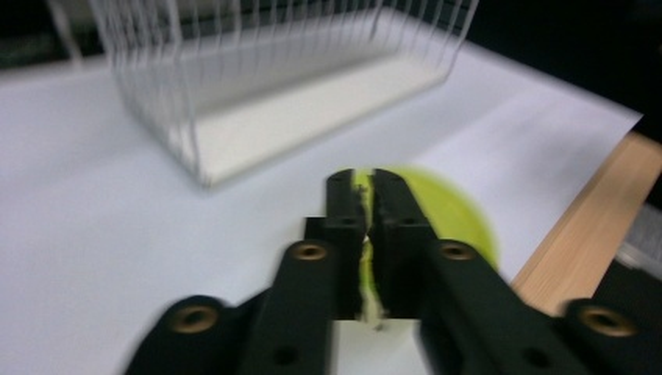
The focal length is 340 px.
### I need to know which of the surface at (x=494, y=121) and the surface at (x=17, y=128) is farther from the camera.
the surface at (x=494, y=121)

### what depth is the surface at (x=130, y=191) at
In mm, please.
274 millimetres

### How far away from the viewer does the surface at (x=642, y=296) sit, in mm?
294 millimetres

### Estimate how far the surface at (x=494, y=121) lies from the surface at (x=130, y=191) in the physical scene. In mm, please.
421 millimetres

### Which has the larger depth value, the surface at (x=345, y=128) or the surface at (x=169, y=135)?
the surface at (x=345, y=128)

